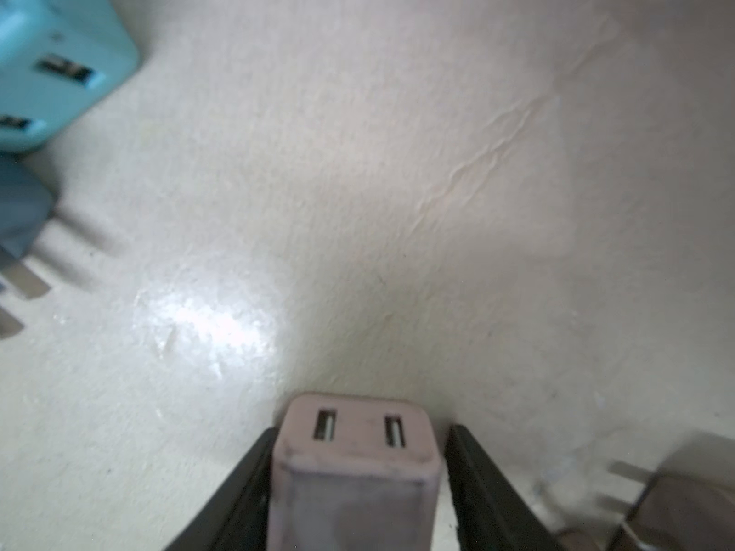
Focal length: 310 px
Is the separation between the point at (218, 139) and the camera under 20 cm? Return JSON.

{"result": true}

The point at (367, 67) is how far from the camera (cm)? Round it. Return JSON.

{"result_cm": 7}

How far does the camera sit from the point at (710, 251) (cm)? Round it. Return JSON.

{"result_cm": 8}

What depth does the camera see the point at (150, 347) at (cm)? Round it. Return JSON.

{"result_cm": 9}

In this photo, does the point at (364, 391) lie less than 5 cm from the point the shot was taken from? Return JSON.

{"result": false}

